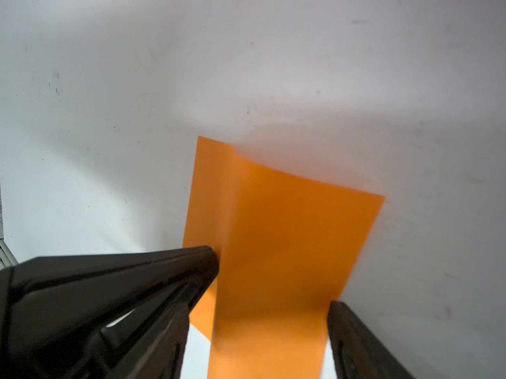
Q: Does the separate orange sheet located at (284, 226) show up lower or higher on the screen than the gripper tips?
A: Higher.
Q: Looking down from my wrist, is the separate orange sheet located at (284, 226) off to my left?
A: No.
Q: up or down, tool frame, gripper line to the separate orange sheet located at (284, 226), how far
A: Up by 32 millimetres.
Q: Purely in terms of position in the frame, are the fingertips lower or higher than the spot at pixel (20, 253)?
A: Lower.
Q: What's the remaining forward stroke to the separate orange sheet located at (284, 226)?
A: Roughly 17 millimetres.
